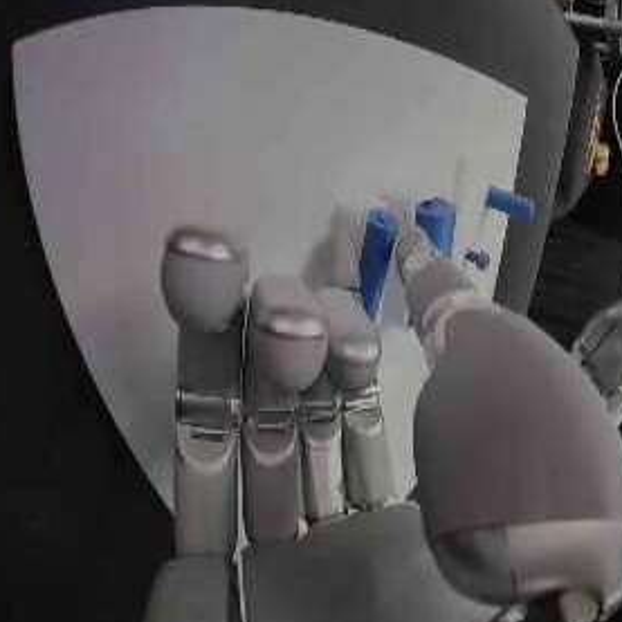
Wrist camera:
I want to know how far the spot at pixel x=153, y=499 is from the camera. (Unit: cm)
12.0cm
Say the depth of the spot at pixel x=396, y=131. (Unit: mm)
144mm
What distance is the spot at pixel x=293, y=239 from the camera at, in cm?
12.9cm
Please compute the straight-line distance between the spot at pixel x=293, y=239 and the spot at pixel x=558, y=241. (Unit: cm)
244.8cm
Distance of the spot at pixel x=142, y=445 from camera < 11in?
Yes
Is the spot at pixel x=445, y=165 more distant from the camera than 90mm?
Yes
